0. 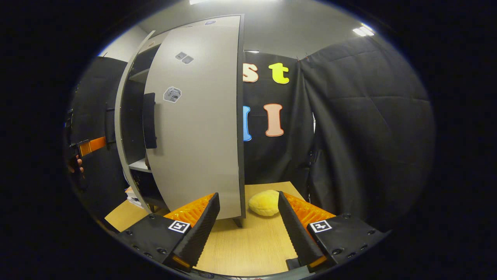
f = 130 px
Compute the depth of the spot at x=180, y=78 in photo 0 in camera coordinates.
0.211m.
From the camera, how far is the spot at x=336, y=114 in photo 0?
0.661m.
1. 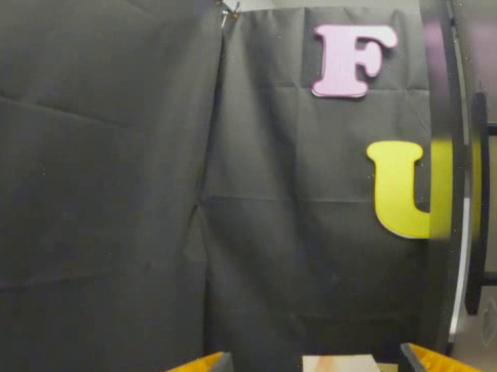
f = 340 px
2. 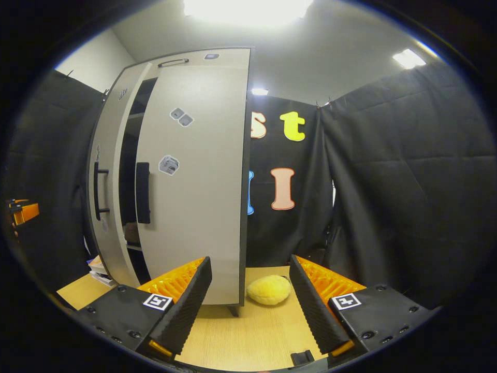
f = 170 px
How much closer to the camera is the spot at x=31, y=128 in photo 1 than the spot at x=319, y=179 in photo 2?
0.443m.
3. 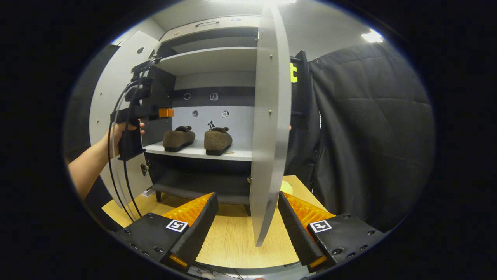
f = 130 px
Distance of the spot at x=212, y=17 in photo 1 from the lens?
1.161m.
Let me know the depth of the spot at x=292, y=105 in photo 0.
0.939m.
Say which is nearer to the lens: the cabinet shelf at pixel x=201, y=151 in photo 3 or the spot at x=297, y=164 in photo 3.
The cabinet shelf at pixel x=201, y=151 in photo 3.
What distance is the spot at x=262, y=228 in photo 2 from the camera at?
0.981m.
